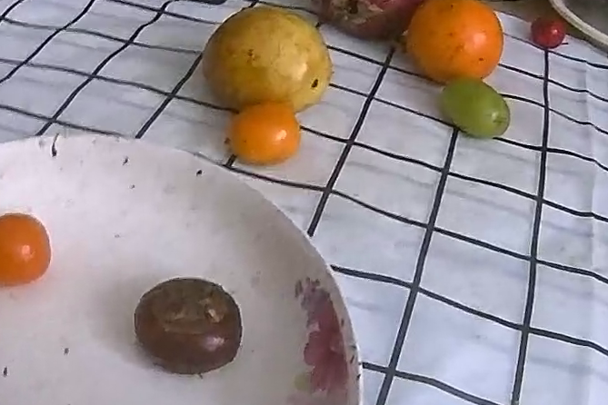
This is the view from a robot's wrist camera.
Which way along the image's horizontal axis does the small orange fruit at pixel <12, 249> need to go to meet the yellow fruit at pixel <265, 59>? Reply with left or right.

right

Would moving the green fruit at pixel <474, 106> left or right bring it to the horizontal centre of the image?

left

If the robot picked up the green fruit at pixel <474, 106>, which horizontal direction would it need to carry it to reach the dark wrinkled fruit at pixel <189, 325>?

left

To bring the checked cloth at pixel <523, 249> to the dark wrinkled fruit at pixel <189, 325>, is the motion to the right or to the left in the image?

left

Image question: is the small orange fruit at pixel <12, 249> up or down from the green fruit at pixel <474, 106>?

down

